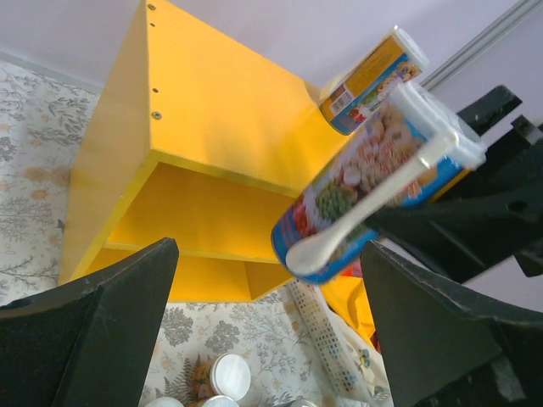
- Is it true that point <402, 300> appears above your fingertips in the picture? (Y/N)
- N
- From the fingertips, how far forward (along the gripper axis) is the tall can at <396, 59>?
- 0.330 m
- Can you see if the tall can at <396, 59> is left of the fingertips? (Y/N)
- N
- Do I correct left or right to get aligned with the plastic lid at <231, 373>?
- Left
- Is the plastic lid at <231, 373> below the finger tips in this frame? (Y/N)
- Y
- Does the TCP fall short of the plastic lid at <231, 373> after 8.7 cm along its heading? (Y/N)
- N
